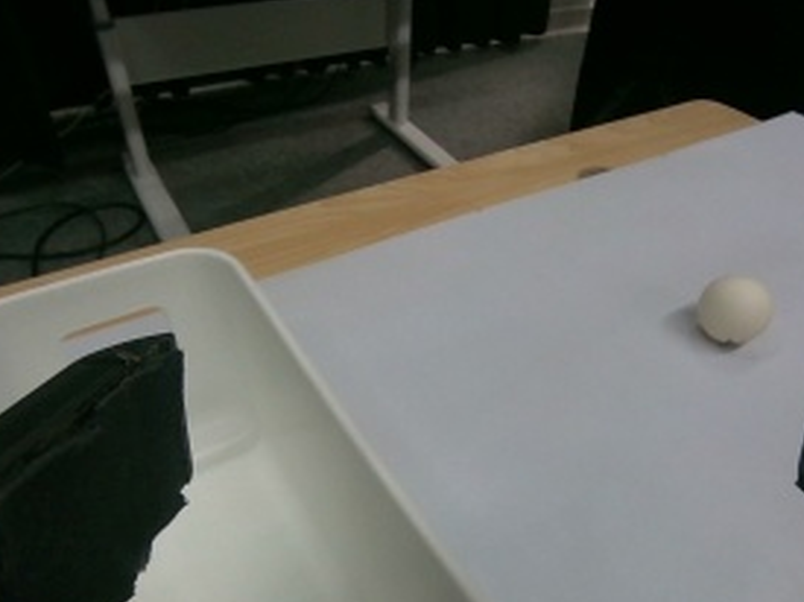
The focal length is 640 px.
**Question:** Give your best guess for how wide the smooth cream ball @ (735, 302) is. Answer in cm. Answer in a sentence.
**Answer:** To fit around the smooth cream ball @ (735, 302), the fingers should spread 3.8 centimetres.

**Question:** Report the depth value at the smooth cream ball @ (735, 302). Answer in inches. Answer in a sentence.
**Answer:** The smooth cream ball @ (735, 302) sits 13.7 inches from the camera.

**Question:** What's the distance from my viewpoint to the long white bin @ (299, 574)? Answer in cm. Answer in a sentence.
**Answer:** Looking through the camera, the long white bin @ (299, 574) is about 25.0 centimetres away.

